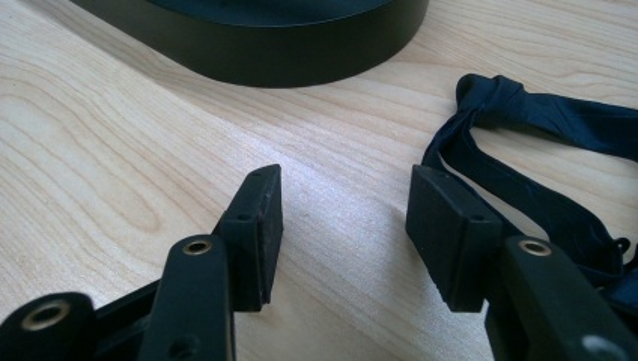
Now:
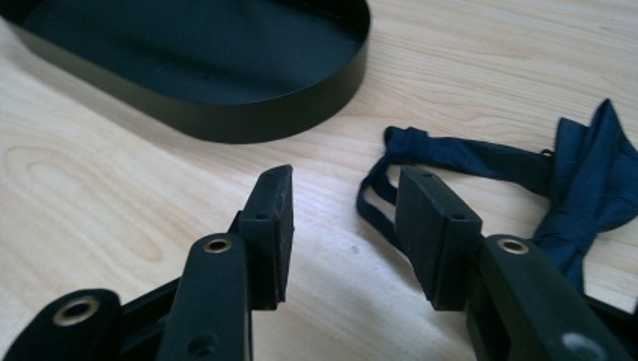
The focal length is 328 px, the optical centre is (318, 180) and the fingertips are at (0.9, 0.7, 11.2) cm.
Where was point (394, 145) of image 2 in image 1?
[477, 98]
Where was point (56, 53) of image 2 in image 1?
out of view
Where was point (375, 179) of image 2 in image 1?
[446, 144]
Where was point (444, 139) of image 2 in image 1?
[543, 95]
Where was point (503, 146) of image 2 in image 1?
[626, 109]
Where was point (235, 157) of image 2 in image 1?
[260, 103]
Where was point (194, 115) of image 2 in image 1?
[204, 41]
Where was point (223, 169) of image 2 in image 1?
[244, 117]
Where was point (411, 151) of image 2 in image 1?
[500, 107]
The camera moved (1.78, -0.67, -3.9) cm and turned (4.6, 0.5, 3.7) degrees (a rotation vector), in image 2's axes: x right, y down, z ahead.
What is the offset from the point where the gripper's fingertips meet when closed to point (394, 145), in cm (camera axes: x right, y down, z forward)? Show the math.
Match in image 1: (477, 98)
Lens distortion: small
With the camera's turn undone = (477, 98) rotated by (-4.6, -0.5, -3.7) degrees = (466, 116)
Shift in x = 466 - 394 = 72 px
Pixels from centre = 466 - 318 = 148 px
Depth = (focal length * move right - pixels from centre * move ahead) / shift = (328 * 1.78 - 148 * (-3.9)) / 72 = (583.84 - (-577.2)) / 72 = 1161.04 / 72 = 16.1 cm
Right of the camera = (x - centre x) * depth / focal length = (394 - 318) * 16.1 / 328 = 3.7 cm
Down from the camera = (y - centre y) * depth / focal length = (145 - 180) * 16.1 / 328 = -1.7 cm
From the fingertips = (right, down, depth) - fingertips = (3.7, -1.7, 16.1) - (0.9, 0.7, 11.2) = (2.8, -2.4, 4.9) cm
Would closing now pinch that exact spot? no
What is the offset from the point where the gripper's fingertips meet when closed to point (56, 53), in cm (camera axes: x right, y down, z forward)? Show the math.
Match in image 1: out of view, so can't triangulate
Depth: about 20.4 cm
Right of the camera: about -16.5 cm
Down from the camera: about -8.0 cm
From the fingertips = (right, down, depth) - fingertips = (-16.5, -8.0, 20.4) - (0.9, 0.7, 11.2) = (-17.4, -8.7, 9.2) cm
Would closing now pinch that exact spot? no
